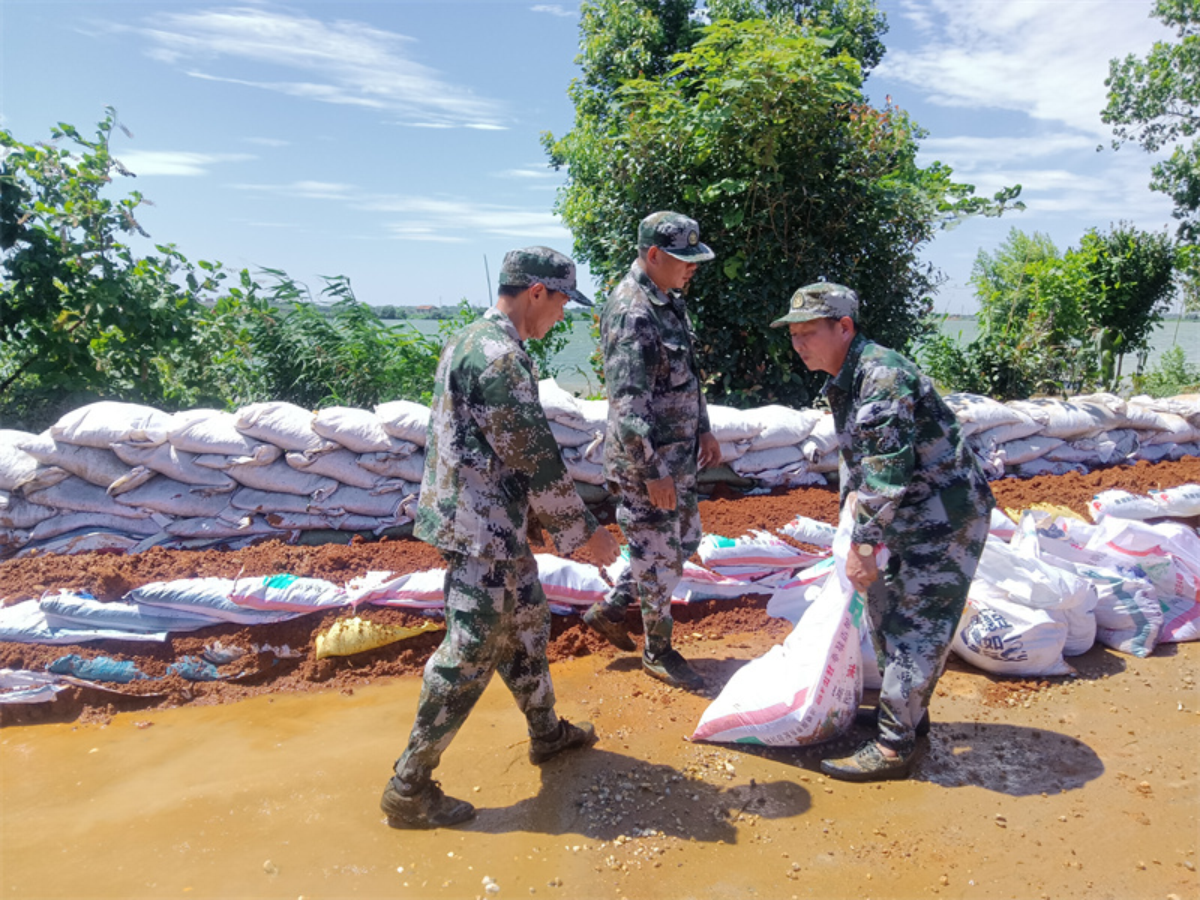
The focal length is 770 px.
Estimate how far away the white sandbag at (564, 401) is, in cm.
424.2
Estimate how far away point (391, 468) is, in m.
4.04
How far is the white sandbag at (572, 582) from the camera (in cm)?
340.0
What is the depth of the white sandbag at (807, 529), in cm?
392.0
